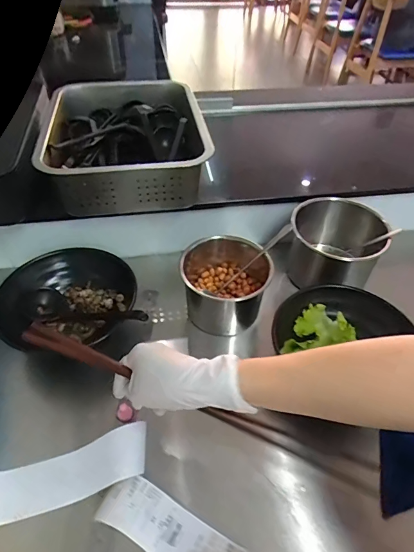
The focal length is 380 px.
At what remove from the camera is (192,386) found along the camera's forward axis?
0.343m

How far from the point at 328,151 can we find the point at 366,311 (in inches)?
30.34

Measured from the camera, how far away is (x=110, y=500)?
0.401 m

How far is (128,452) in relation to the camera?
0.439 m

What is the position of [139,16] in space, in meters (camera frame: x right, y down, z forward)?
(-0.291, -1.123, 1.635)

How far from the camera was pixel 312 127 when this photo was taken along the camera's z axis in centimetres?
103.1

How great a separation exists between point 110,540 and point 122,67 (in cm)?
178.3

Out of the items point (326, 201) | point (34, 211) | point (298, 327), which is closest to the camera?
point (298, 327)

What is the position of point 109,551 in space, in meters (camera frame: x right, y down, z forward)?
(-0.101, 0.284, 0.391)

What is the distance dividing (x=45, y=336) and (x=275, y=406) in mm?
249

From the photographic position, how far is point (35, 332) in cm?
40.7

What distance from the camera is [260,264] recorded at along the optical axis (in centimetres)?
61.5

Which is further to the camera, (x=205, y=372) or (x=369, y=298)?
(x=369, y=298)

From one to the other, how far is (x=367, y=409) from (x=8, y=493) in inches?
14.94

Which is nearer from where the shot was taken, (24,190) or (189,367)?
(189,367)

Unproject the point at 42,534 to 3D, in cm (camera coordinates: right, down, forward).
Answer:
(-20.4, 32.0, 46.7)

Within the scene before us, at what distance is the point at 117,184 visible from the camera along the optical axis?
0.552 metres

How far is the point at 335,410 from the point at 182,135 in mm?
543

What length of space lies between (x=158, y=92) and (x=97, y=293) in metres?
0.422

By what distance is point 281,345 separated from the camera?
0.480 metres

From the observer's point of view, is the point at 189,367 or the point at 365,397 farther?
the point at 189,367

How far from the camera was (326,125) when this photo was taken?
3.323 feet

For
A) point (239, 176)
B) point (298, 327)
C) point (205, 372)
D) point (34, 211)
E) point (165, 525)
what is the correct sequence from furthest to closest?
point (239, 176) → point (34, 211) → point (298, 327) → point (165, 525) → point (205, 372)
